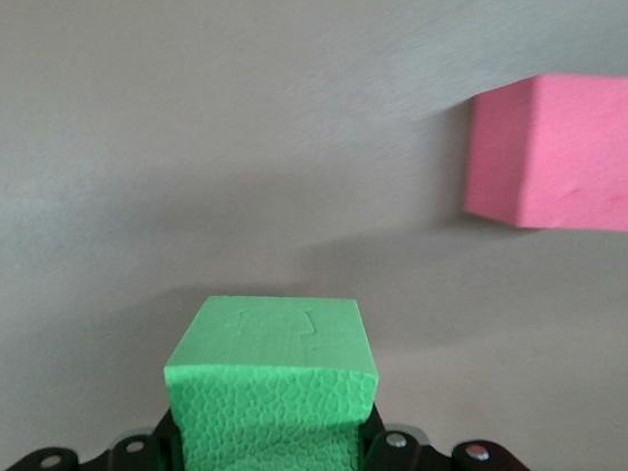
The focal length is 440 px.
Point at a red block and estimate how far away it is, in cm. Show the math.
Position in the image: (567, 156)
Edges: (563, 229), (567, 75)
Size in pixels = sqrt((567 - 563)^2 + (229 - 75)^2) = 154 px
Actual size: about 6.0 cm
Depth = focal length * actual size / size in pixels = 440 * 6.0 / 154 = 17.1 cm
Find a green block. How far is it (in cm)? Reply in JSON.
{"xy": [272, 403], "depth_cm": 12.0}
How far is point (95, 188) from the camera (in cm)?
23.2
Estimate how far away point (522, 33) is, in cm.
21.8
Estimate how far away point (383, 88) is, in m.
0.22
